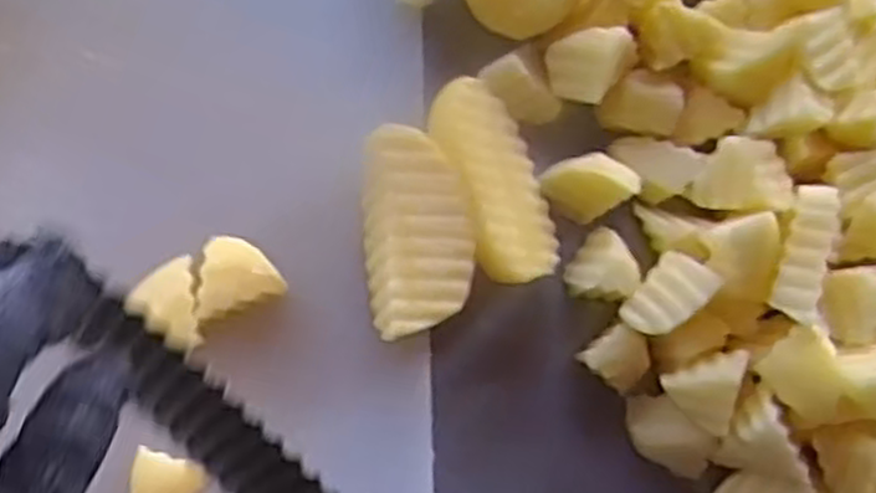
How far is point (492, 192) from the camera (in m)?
0.360
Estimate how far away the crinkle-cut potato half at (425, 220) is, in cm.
36.1
